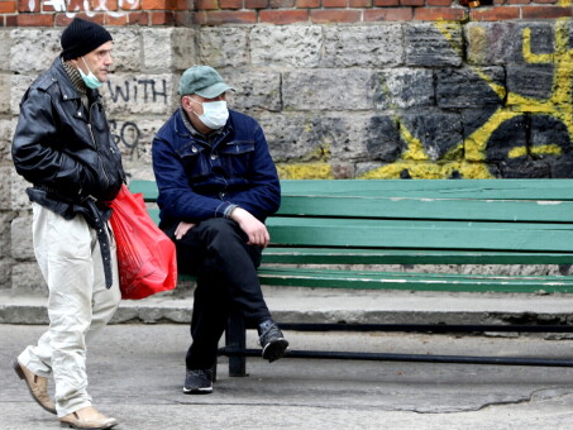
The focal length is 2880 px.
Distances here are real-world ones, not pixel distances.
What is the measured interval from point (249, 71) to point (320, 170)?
809mm

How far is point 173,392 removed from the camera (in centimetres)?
1366

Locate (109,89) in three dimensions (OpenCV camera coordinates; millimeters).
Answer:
(-1132, -804, 18430)

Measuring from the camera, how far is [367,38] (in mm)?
18677

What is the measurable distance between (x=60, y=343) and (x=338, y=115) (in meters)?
7.09

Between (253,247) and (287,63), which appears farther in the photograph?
(287,63)

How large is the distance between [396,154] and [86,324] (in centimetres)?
687

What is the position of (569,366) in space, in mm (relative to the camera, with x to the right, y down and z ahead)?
(1299, 693, 13227)

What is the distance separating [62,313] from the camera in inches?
469

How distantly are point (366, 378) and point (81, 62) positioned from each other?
2825mm

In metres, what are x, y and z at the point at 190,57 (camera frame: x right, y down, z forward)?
(-0.63, -1.03, 18.90)

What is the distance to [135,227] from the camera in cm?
1265

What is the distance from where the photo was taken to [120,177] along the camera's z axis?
12.4m

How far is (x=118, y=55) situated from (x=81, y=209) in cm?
639

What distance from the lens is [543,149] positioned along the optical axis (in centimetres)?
1837

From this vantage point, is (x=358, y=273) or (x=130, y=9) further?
(x=130, y=9)

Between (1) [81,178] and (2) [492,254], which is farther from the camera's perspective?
(2) [492,254]

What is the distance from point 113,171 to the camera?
12.3 meters

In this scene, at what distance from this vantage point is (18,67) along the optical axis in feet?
60.9

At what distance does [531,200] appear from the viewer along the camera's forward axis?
14.8 meters

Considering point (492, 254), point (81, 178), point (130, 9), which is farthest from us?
point (130, 9)

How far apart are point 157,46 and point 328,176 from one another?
148 centimetres

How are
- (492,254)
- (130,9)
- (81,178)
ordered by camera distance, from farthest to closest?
(130,9)
(492,254)
(81,178)
